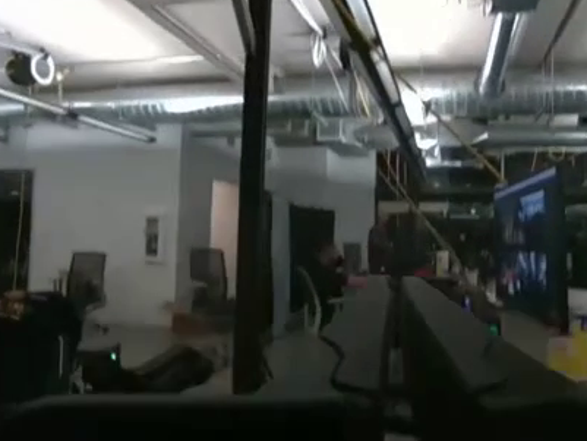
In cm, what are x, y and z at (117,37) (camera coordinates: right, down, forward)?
(-144.0, -152.3, 412.9)

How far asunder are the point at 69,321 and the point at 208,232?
3.047 m

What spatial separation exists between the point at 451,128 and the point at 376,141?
808mm

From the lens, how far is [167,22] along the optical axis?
3589 mm

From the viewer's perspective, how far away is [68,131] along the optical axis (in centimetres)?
546.4

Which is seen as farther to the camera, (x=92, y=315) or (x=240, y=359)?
(x=92, y=315)

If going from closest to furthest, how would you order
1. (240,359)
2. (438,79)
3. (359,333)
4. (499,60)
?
(359,333) < (240,359) < (499,60) < (438,79)

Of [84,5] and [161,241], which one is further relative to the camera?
[161,241]

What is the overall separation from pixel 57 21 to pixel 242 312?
395.5 cm

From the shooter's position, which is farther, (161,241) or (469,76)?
(161,241)

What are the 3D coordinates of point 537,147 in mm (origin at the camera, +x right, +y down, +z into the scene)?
(2570, -769, 4707)

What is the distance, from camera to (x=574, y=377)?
105.9 cm

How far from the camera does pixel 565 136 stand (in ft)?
15.021

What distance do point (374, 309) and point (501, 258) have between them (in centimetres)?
146.1

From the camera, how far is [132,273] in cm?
530.3

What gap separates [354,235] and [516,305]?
3788 mm

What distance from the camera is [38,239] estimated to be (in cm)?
530.5

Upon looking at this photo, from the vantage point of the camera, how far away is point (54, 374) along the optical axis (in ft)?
7.732

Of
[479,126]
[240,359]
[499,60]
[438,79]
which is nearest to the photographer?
[240,359]

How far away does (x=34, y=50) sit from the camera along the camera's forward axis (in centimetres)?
444.3

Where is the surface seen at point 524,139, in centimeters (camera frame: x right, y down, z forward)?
(241.2, -83.9, 468.6)

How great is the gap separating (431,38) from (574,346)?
9.861 ft

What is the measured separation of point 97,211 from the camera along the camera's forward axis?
5.367m
